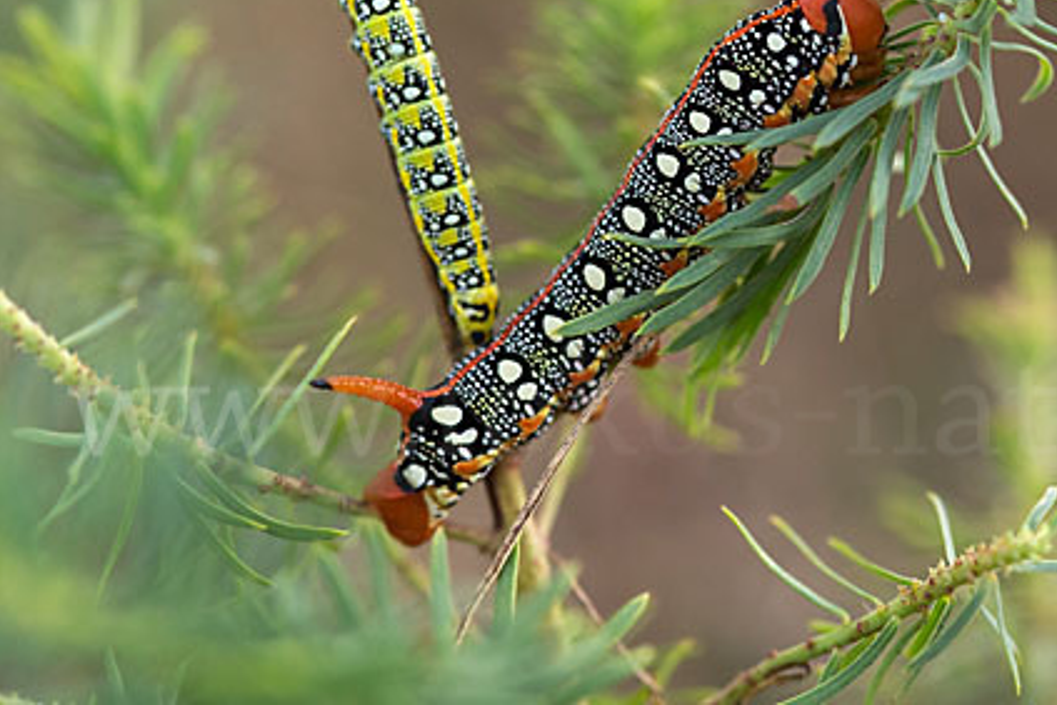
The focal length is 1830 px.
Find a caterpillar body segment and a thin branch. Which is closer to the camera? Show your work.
Caterpillar body segment: pixel (618, 268), depth ≈ 21.9 cm
Thin branch: pixel (530, 508), depth ≈ 18.3 cm
Depths: 18.3 < 21.9
Answer: thin branch
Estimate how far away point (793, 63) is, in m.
0.21
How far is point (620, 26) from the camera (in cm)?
27.4
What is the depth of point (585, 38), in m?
0.28
